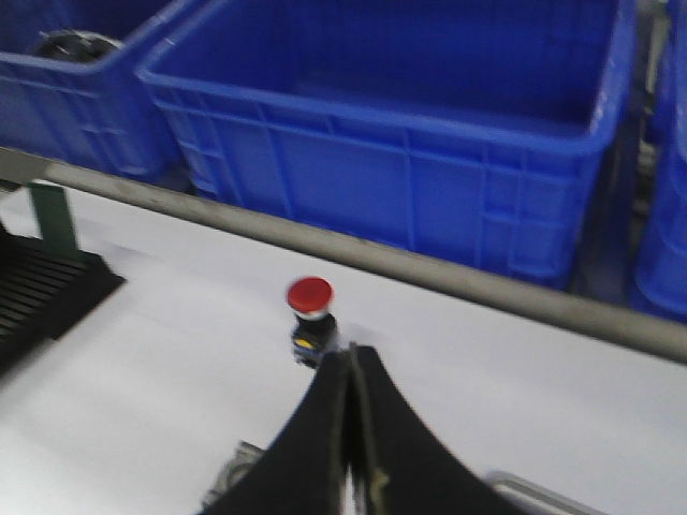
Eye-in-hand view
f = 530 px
What is the Euclidean distance between point column 532, row 380 and point column 245, row 385?
[a] 0.237 meters [b] 0.113 meters [c] 0.500 meters [d] 1.053 meters
a
What depth does the camera see point column 83, row 423 at?
[a] 0.300 meters [b] 0.425 meters
b
Depth-wise, point column 402, row 281 or point column 624, row 300: which comes first?
[a] point column 624, row 300 [b] point column 402, row 281
a
